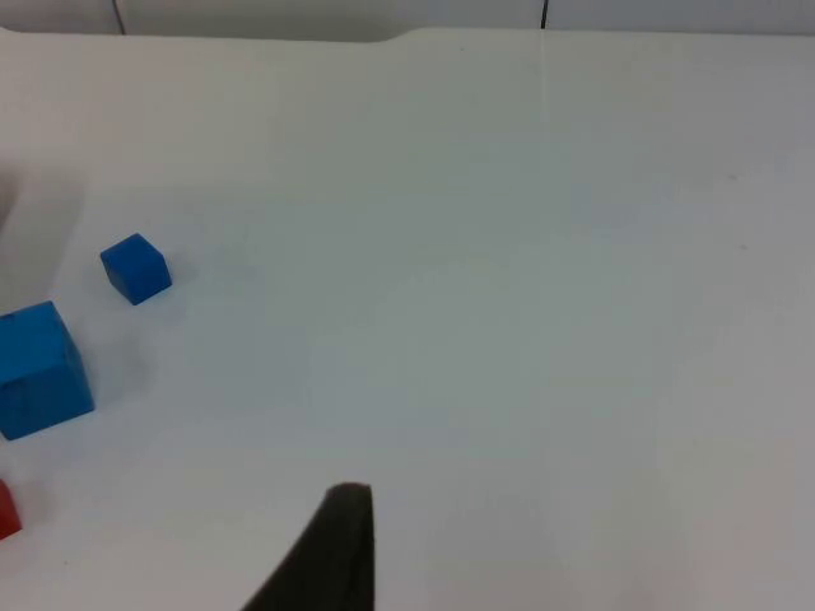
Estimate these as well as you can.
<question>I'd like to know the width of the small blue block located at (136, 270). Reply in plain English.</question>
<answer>Somewhere near 1.5 inches.</answer>
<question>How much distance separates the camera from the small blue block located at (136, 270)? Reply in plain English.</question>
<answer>The camera is 19.6 inches from the small blue block located at (136, 270).</answer>
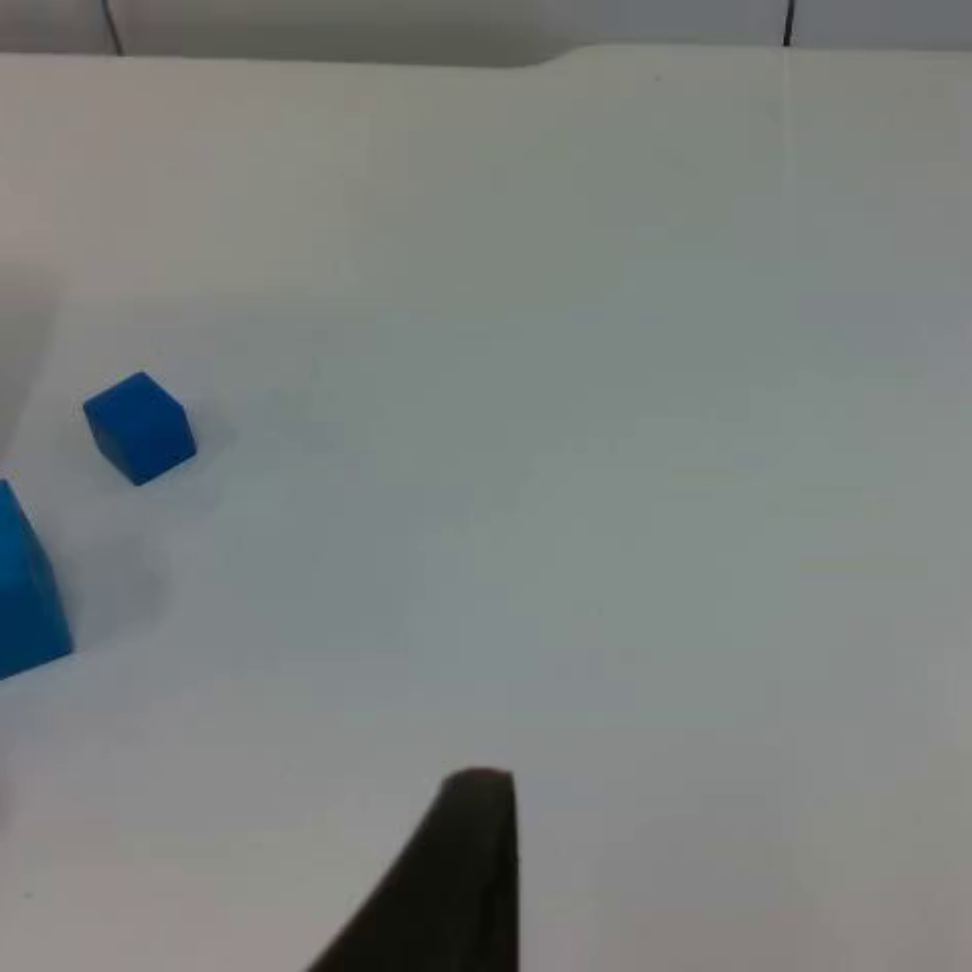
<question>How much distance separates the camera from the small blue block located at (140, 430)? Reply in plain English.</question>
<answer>The camera is 19.6 inches from the small blue block located at (140, 430).</answer>
